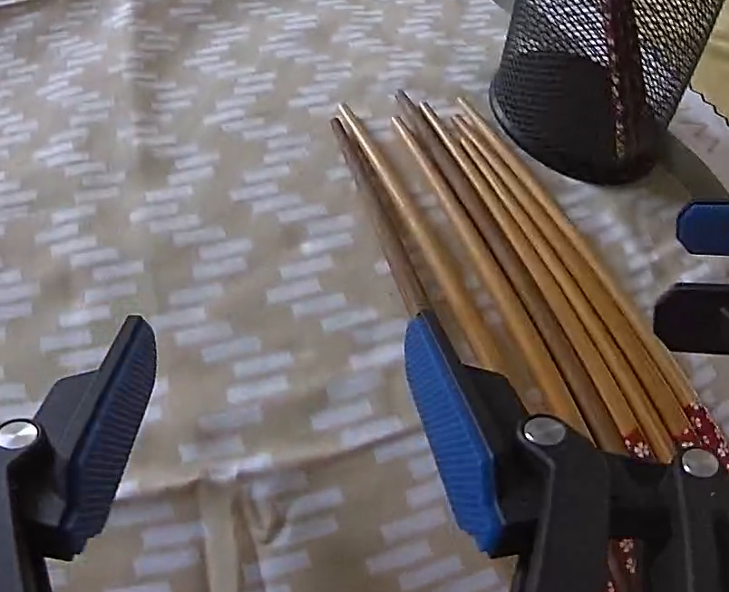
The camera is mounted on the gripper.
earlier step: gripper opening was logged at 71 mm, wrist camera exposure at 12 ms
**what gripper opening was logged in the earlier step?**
the gripper opening was logged at 71 mm.

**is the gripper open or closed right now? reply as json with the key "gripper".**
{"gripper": "open"}

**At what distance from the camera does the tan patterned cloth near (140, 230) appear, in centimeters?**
17.0

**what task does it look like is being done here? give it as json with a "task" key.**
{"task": "picking up chopsticks, probably to put them in the mesh cup"}

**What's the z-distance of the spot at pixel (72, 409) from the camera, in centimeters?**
8.5

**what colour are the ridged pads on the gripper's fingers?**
the ridged pads are blue.

